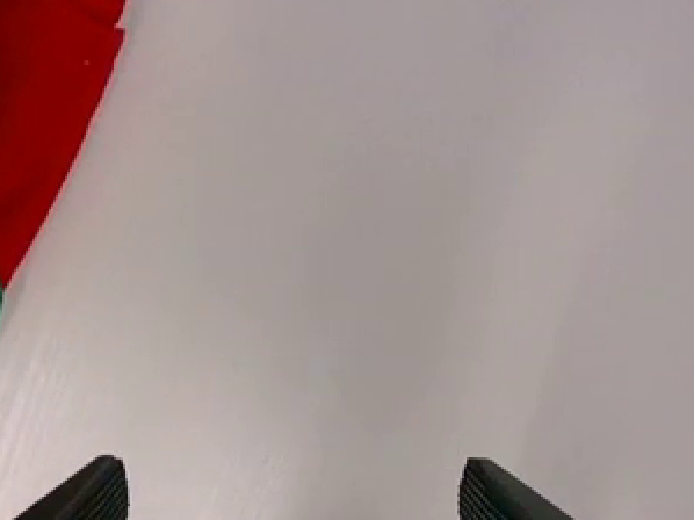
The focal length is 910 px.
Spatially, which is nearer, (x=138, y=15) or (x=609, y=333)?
(x=138, y=15)

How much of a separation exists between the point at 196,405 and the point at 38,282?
9.6 centimetres

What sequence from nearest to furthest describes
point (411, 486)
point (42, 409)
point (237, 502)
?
point (42, 409) < point (237, 502) < point (411, 486)

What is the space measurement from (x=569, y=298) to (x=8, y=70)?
33.2 centimetres

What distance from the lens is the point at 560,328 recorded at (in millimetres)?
539

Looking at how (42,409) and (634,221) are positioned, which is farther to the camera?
(634,221)

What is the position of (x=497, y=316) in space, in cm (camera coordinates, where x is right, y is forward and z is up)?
(8.5, 51.9, -3.3)

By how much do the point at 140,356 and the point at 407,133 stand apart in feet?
0.59

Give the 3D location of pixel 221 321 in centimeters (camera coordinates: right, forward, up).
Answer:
(-6.2, 44.8, -3.1)

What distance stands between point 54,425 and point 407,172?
221mm

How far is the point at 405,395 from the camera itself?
494 mm

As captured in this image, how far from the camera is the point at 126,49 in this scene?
425mm

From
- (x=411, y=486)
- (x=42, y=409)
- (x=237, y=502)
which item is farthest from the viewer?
(x=411, y=486)

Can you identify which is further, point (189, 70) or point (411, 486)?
point (411, 486)

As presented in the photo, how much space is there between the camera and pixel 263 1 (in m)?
0.45

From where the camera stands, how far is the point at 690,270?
1.910 feet

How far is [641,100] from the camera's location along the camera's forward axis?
0.56 metres

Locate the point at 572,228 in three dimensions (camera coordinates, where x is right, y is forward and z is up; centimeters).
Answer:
(13.0, 54.0, 1.7)

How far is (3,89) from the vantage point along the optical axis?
0.37 meters

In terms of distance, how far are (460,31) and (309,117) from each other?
3.93 inches

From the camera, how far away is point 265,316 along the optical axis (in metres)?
0.46

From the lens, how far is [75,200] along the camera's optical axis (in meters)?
0.42

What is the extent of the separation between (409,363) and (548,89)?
0.568 feet
